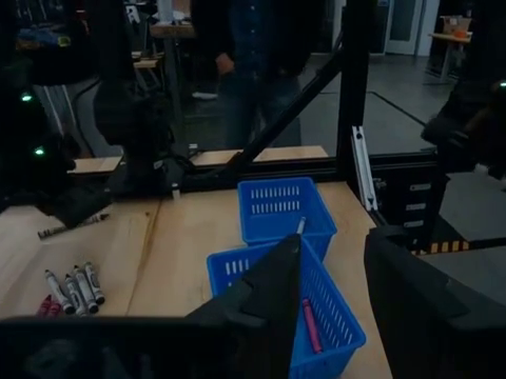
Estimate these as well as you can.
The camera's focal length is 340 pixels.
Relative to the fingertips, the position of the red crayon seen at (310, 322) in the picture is lower.
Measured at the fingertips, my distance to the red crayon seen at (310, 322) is 27 centimeters.
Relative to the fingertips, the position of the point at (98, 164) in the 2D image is higher.
